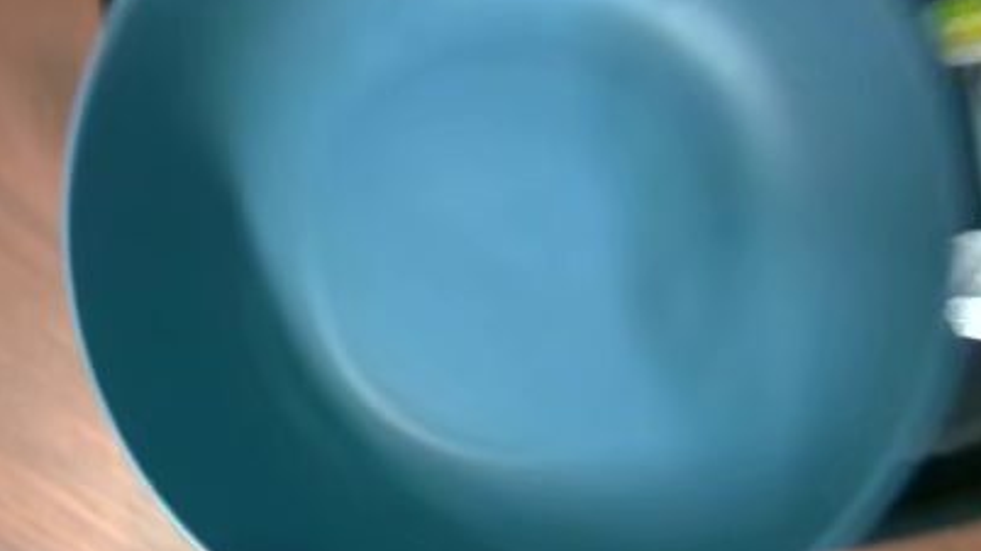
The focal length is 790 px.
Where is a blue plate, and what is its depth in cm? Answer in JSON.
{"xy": [518, 208], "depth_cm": 22.5}
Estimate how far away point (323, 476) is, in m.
0.22
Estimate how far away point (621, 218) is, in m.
0.22
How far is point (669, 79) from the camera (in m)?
0.21
